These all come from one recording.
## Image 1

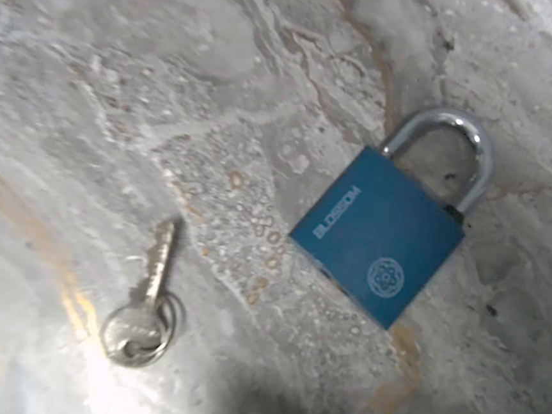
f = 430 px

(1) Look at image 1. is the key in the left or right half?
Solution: left
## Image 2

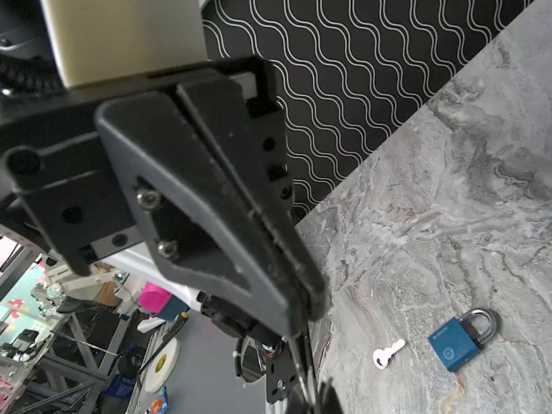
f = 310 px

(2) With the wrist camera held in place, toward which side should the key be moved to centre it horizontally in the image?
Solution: left
